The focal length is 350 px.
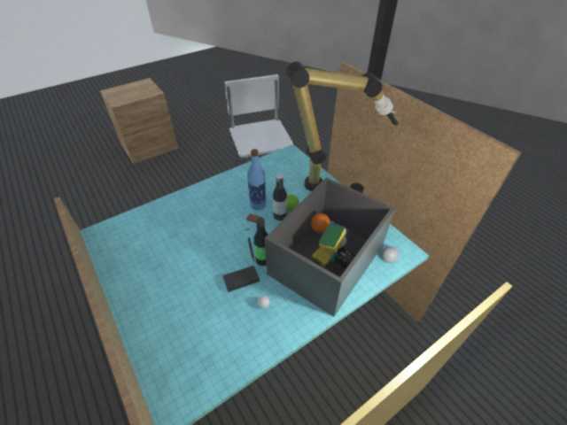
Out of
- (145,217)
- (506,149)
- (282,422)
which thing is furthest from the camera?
(282,422)

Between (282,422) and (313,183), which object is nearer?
(313,183)

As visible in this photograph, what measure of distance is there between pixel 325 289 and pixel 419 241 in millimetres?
938

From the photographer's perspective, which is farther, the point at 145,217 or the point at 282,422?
the point at 282,422

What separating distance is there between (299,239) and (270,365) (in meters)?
0.507

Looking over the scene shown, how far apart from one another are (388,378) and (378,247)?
39.65 inches

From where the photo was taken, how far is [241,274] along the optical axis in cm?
131.9

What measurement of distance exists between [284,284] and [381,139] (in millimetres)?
950

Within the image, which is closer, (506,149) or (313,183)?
(506,149)

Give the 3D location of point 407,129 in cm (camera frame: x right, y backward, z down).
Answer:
(58.0, -162.2, -38.6)

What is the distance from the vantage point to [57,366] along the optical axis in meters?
1.997

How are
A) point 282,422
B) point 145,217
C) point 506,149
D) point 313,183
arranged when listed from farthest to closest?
point 282,422 > point 313,183 > point 145,217 > point 506,149

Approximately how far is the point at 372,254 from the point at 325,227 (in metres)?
0.206

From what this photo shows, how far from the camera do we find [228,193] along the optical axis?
1.668m

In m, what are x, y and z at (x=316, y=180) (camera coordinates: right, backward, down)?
(0.157, -1.649, -0.153)

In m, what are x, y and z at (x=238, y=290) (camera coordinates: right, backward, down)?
(-0.167, -1.297, 0.292)

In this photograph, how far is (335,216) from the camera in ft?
4.931

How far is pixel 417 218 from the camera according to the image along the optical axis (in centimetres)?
180.7

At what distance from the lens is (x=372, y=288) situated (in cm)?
130.6

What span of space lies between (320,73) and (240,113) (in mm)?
1657

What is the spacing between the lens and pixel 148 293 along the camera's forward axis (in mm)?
1288

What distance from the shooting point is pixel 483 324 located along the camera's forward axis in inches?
85.87

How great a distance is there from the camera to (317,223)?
53.56 inches
